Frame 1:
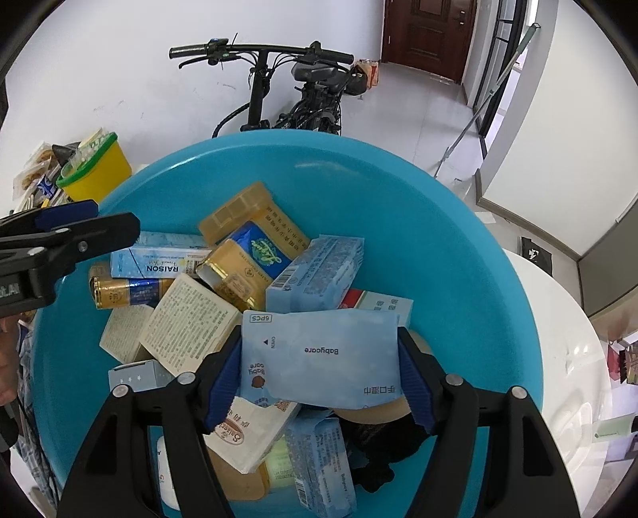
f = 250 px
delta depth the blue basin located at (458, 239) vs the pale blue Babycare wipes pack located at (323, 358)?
Looks like 2.5cm.
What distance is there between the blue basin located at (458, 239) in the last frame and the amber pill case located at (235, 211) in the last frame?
I'd say 14.9cm.
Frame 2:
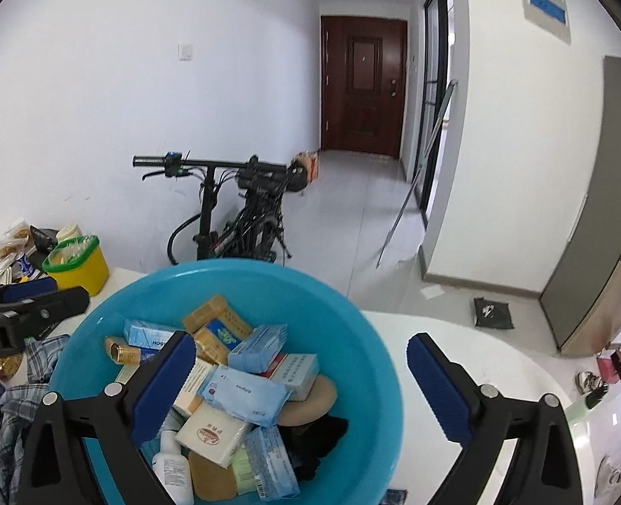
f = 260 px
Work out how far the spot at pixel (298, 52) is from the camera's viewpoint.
Its depth is about 216.6cm.
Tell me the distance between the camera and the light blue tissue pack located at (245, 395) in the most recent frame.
20.9cm.
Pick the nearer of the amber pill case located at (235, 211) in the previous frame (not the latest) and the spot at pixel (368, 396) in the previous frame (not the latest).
The spot at pixel (368, 396) in the previous frame (not the latest).
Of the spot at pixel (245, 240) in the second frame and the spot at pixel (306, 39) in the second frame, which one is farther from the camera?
Farther: the spot at pixel (306, 39) in the second frame
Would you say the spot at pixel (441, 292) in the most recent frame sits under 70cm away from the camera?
No.
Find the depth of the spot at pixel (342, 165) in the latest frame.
It's about 330.5cm away.
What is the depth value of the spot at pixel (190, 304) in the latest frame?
It's about 31.3cm away.
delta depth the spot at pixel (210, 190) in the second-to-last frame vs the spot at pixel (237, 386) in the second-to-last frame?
About 9.2cm further away.
